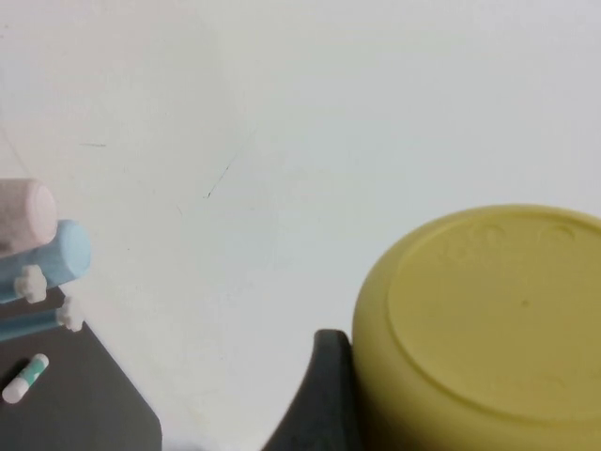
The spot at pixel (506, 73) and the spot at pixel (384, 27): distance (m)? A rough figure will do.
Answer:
0.11
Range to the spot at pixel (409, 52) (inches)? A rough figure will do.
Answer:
19
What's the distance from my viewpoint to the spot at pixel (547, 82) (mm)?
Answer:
493
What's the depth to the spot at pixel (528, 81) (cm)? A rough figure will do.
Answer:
49
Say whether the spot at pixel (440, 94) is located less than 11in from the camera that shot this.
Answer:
No
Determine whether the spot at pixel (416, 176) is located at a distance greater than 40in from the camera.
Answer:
No
